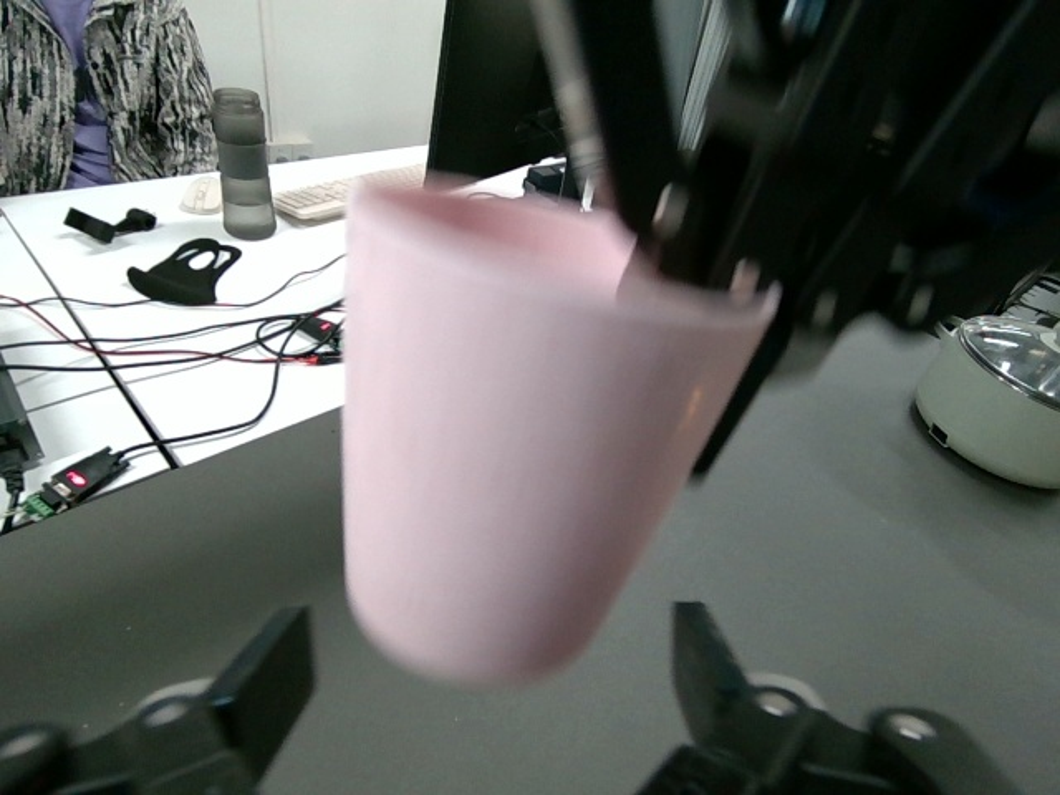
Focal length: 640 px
A gripper closing on the cup needs an opening of about 3 inches.
The length of the cup is about 5 inches.
